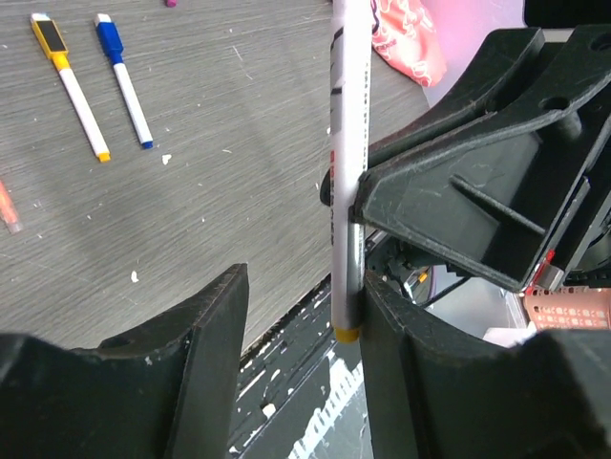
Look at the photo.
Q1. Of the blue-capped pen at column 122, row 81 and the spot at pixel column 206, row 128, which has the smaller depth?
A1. blue-capped pen at column 122, row 81

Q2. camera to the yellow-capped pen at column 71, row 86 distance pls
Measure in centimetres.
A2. 28.1

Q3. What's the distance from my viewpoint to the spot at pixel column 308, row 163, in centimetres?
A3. 45.0

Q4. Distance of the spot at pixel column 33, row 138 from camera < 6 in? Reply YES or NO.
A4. NO

